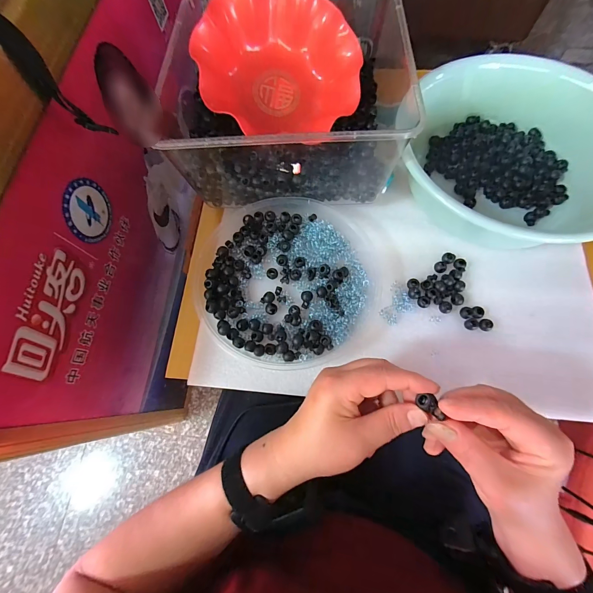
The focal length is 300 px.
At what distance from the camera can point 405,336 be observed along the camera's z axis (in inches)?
14.78

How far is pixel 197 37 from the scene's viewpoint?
39.9 cm

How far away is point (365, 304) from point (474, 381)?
0.157 metres

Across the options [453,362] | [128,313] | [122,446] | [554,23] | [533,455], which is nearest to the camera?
[533,455]

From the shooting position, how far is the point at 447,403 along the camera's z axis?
0.216 meters

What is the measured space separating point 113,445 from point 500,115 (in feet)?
3.788

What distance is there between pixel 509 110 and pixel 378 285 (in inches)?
13.92

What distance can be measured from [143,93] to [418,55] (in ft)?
4.510

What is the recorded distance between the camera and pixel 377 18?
17.52 inches

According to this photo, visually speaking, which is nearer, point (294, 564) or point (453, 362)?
point (294, 564)

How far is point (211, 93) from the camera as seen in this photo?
403mm

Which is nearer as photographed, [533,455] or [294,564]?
[533,455]

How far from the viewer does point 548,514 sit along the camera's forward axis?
0.741 feet

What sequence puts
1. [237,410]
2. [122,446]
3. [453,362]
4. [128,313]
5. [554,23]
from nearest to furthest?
1. [453,362]
2. [237,410]
3. [128,313]
4. [122,446]
5. [554,23]

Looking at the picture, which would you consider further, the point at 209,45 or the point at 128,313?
the point at 128,313

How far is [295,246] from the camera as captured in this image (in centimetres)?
41.7

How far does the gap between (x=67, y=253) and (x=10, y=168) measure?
119mm

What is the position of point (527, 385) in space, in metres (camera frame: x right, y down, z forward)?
(0.274, 0.105, 0.350)

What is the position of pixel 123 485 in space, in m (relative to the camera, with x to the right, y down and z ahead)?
(-0.470, 0.515, 0.804)

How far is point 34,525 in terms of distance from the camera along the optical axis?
790mm

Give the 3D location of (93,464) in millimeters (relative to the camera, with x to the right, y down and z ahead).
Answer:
(-566, 468, 821)

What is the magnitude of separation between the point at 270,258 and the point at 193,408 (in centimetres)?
63.5

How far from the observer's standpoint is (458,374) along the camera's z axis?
0.358m
